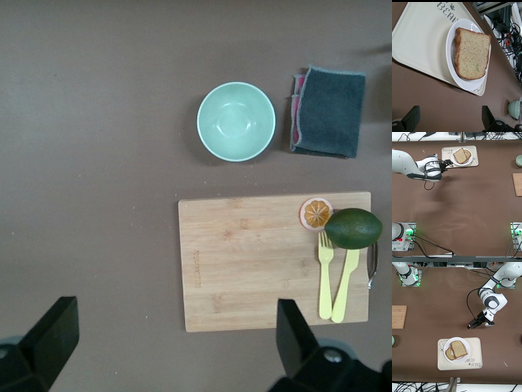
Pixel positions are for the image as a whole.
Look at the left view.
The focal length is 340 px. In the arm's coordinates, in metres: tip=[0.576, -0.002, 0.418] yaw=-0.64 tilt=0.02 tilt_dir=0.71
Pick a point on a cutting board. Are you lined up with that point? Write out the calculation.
Cutting board: pixel (262, 261)
Where the gripper would land: (193, 194)
Offset right in the picture: about 0.118 m
Offset up in the picture: about -0.117 m
Picture right, in the arm's axes = (cos(yaw), sin(yaw)) = (cos(-0.64), sin(-0.64)) = (0.802, -0.597)
Picture up, in the arm's axes = (-sin(yaw), cos(yaw)) = (0.597, 0.802)
Move = offset right * picture right + offset up * picture up = 0.118 * (0.802, -0.597) + (-0.117) * (0.597, 0.802) = (0.025, -0.164) m
New position = tip + move = (0.576, -0.002) + (0.025, -0.164) = (0.601, -0.166) m
Length of the move = sqrt(0.025^2 + (-0.164)^2) = 0.166 m
Lined up (within 0.02 m)? 0.166 >= 0.02, so no
